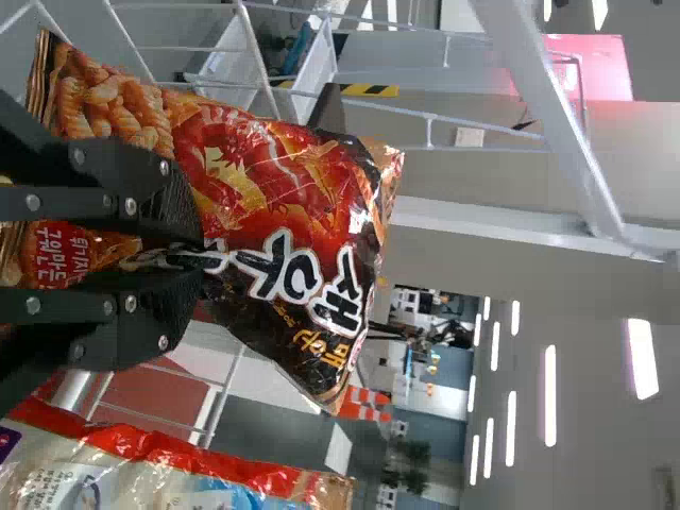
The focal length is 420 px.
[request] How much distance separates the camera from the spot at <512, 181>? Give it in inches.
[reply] 67.2 in.
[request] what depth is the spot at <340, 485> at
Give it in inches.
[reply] 8.4 in.
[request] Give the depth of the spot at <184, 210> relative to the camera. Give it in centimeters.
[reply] 14.1 cm.
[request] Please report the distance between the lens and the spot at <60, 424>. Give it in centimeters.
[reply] 16.1 cm.
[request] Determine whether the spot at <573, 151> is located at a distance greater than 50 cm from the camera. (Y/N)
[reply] N.
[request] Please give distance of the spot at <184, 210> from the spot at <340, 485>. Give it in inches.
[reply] 6.3 in.
